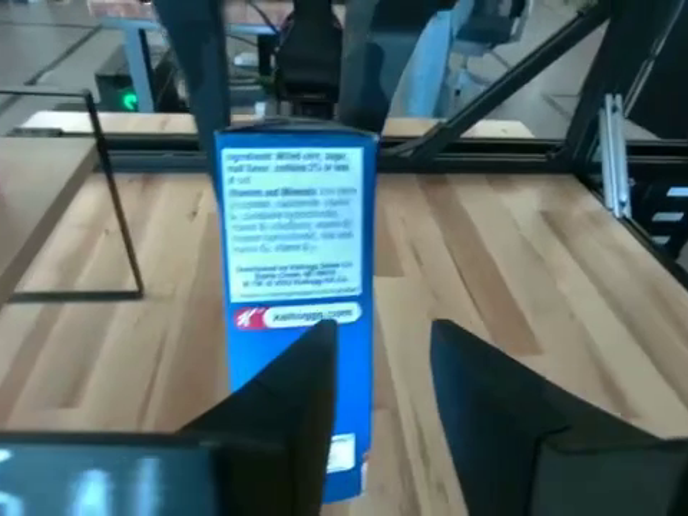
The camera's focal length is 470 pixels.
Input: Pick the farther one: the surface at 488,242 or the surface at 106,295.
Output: the surface at 488,242
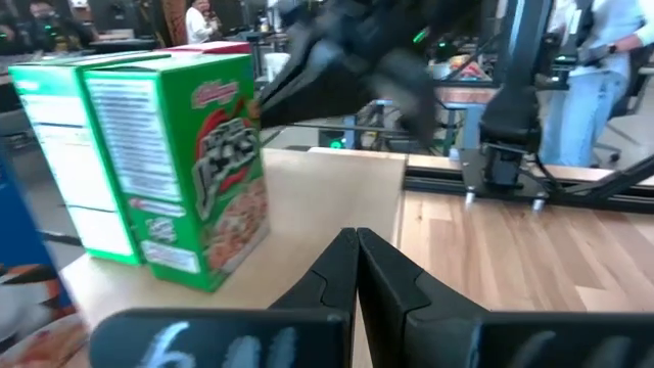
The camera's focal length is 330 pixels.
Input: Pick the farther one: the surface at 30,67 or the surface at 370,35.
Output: the surface at 370,35
